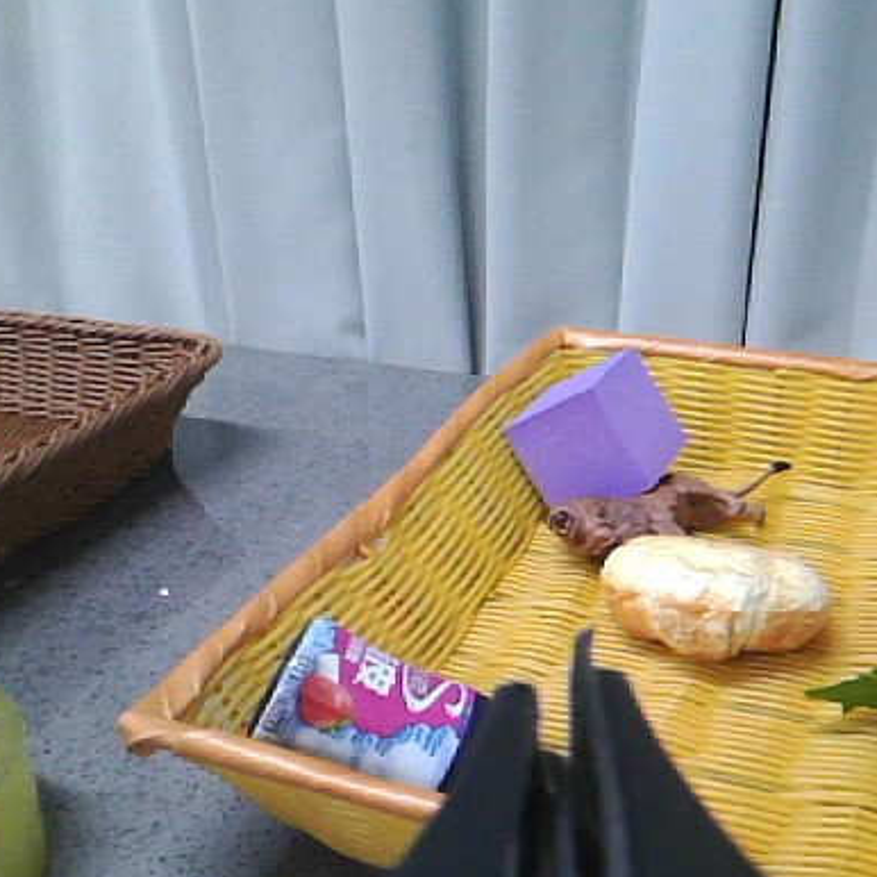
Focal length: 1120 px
- the bread roll @ 714,598 grasp width: 5cm
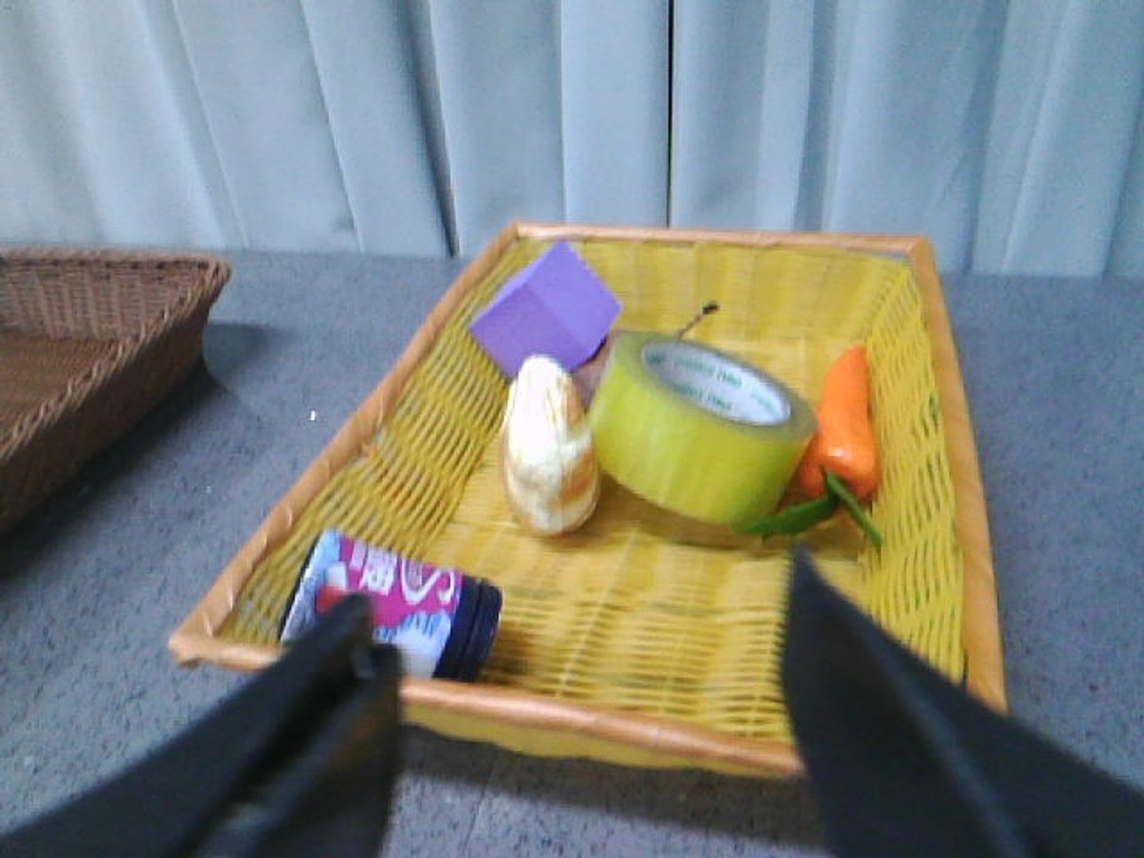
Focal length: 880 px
- the tape @ 698,429 grasp width: 10cm
